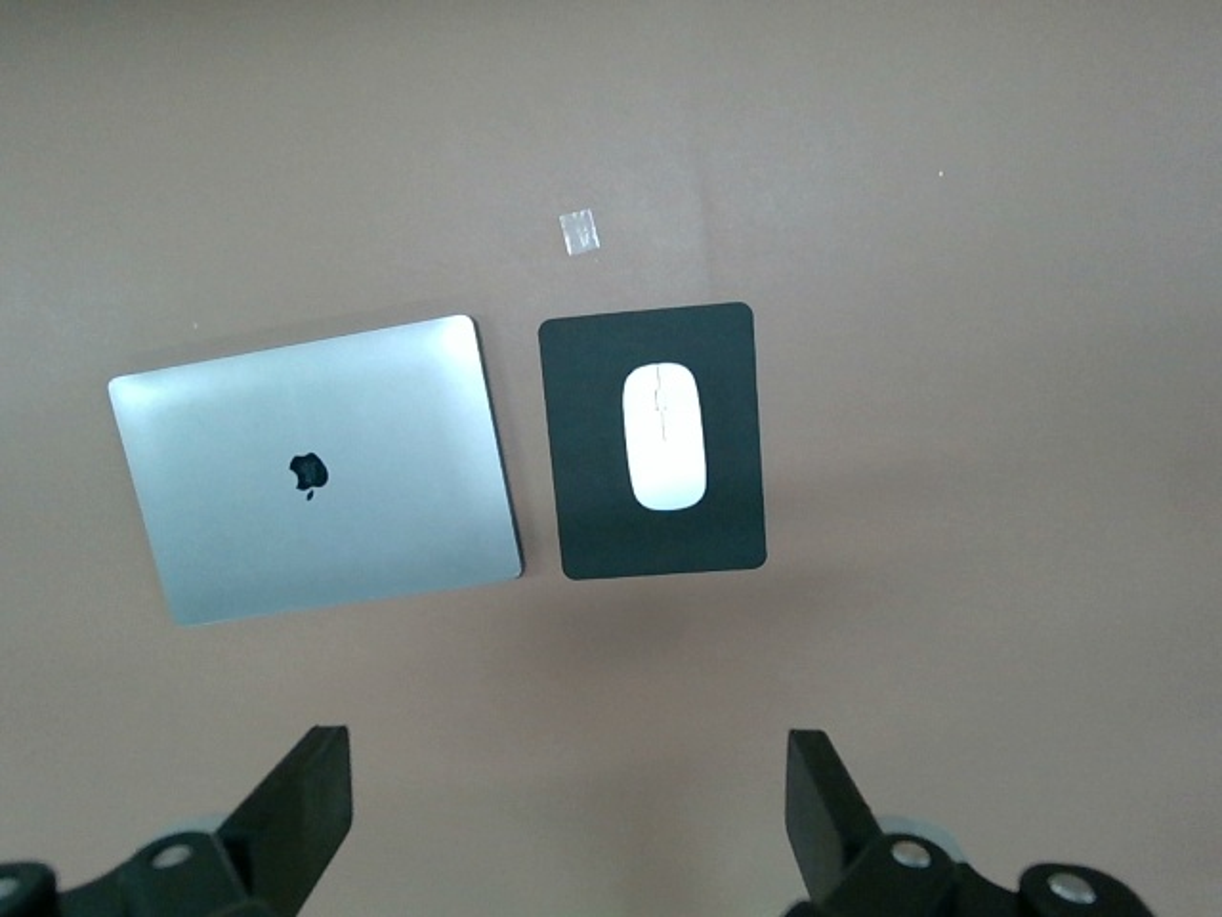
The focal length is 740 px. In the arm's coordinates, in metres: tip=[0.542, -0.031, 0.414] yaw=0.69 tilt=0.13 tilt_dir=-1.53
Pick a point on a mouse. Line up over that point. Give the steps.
Mouse: at (663, 428)
Going straight down, the gripper lands at: (645, 443)
Error right in the picture ≈ 0.014 m
Error up in the picture ≈ 0.012 m
Picture right, in the arm's axes = (cos(yaw), sin(yaw)) = (cos(0.69), sin(0.69)) = (0.771, 0.637)
Picture up, in the arm's axes = (-sin(yaw), cos(yaw)) = (-0.637, 0.771)
Move = error right × picture right + error up × picture up = 0.014 × (0.771, 0.637) + 0.012 × (-0.637, 0.771) = (0.003, 0.018) m
Target = tip + move = (0.542, -0.031) + (0.003, 0.018) = (0.545, -0.013) m
Length of the move = √(0.003² + 0.018²) = 0.018 m
Lined up to begin with (within 0.02 m)? 0.018 < 0.02, so yes
